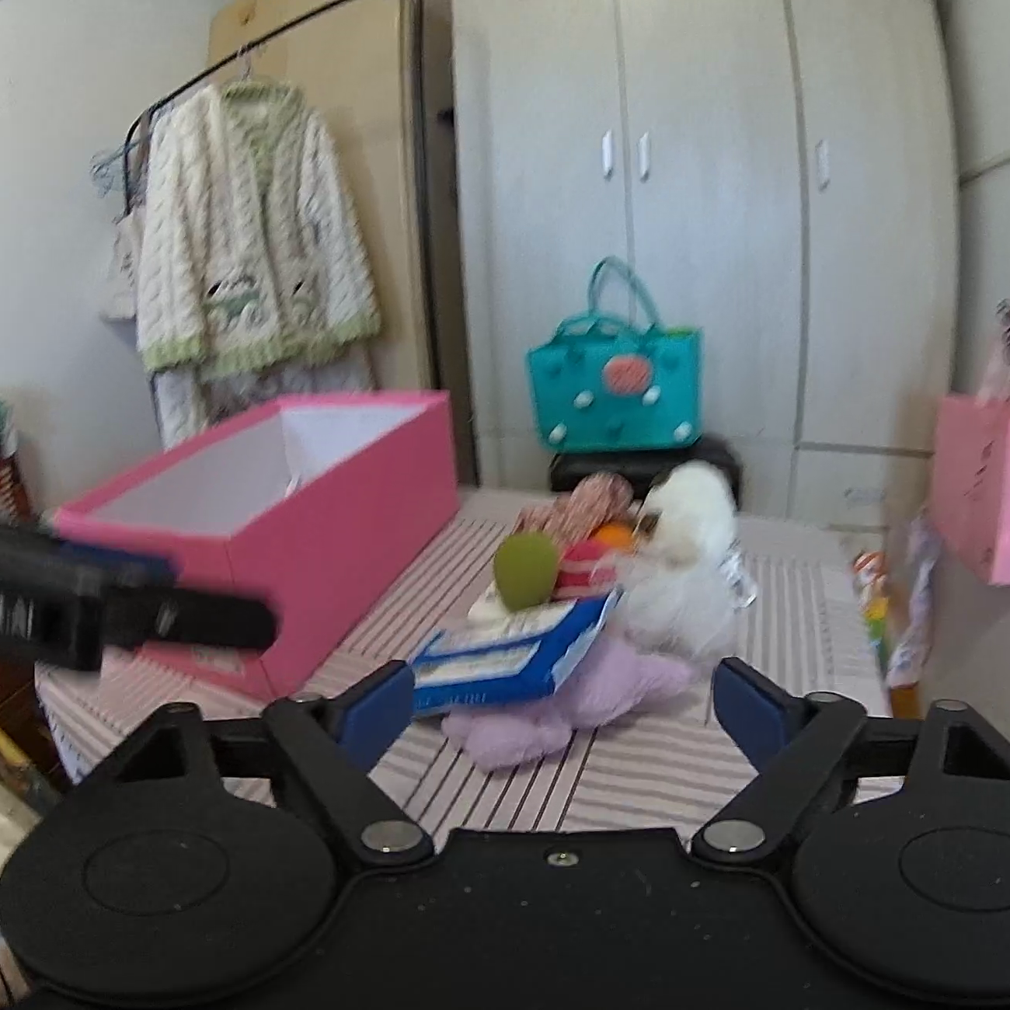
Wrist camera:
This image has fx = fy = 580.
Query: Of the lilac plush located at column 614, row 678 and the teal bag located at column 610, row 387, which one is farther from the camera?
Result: the teal bag
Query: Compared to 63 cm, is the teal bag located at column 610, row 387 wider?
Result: no
